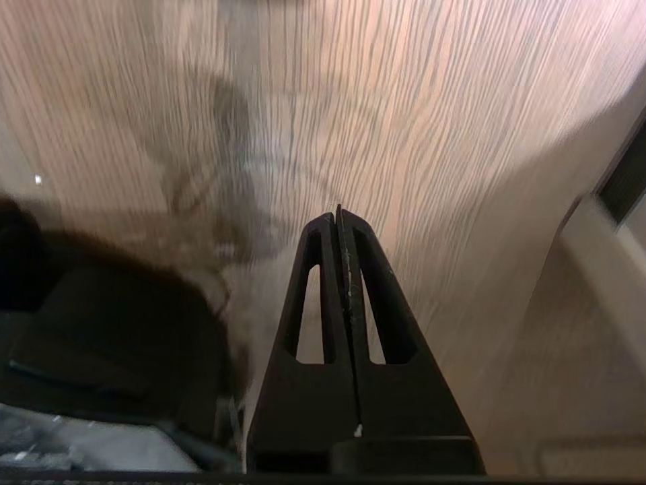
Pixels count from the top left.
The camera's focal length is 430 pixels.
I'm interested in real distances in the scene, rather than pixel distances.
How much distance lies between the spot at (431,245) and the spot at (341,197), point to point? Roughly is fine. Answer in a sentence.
The spot at (431,245) and the spot at (341,197) sit about 6 inches from each other.

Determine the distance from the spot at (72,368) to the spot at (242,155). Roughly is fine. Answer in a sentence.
The distance from the spot at (72,368) to the spot at (242,155) is 10 inches.

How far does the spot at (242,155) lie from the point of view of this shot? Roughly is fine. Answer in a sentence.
The estimated depth of the spot at (242,155) from the camera is 18 inches.

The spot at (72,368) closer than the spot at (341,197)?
yep

